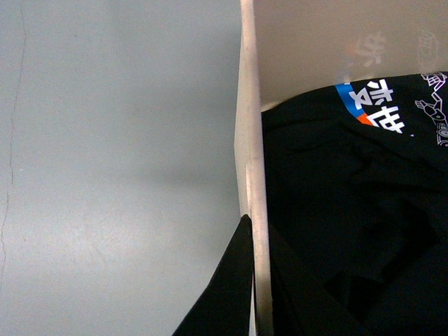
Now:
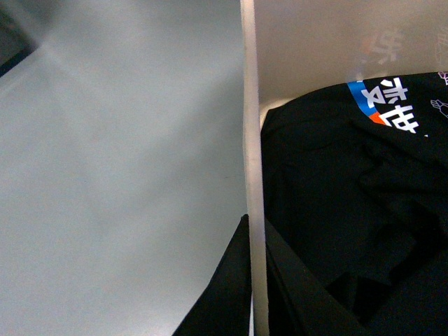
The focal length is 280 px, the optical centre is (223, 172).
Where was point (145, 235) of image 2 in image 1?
[134, 215]
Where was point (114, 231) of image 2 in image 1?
[97, 211]
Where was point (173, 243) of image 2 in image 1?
[166, 223]
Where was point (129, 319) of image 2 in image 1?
[118, 309]
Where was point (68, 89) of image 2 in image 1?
[34, 46]
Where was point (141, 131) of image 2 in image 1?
[123, 95]
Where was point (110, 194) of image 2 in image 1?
[91, 168]
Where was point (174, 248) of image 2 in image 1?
[167, 229]
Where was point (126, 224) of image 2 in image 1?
[111, 203]
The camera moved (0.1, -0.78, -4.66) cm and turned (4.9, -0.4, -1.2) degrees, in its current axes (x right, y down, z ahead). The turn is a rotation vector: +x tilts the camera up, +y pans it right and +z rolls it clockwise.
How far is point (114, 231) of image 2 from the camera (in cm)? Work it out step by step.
Same point in image 1: (97, 211)
Lens distortion: small
Corrected for the turn = (97, 211) rotated by (-4.9, 0.4, 1.2) degrees = (96, 233)
Shift in x = 96 - 114 = -18 px
Pixels from centre = 96 - 223 = -127 px
Depth = (focal length * move right - pixels from centre * move ahead) / shift = (280 * 0.1 - (-127) * (-4.66)) / (-18) = (28 - 591.82) / (-18) = -563.82 / (-18) = 31.3 cm
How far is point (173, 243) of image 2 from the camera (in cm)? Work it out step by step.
Same point in image 1: (166, 223)
Lens distortion: small
Corrected for the turn = (166, 223) rotated by (-4.9, 0.4, 1.2) degrees = (166, 247)
Shift in x = 166 - 173 = -7 px, too small to triangulate
Estimated depth: about 32.0 cm
